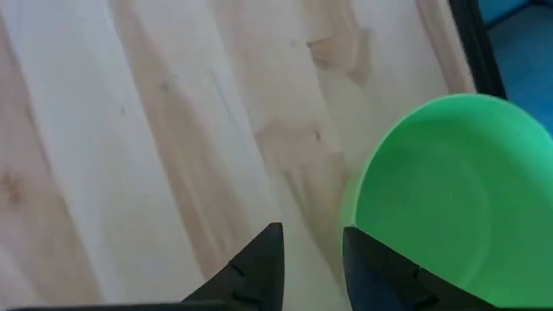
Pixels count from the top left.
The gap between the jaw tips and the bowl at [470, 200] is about 12.5 cm.
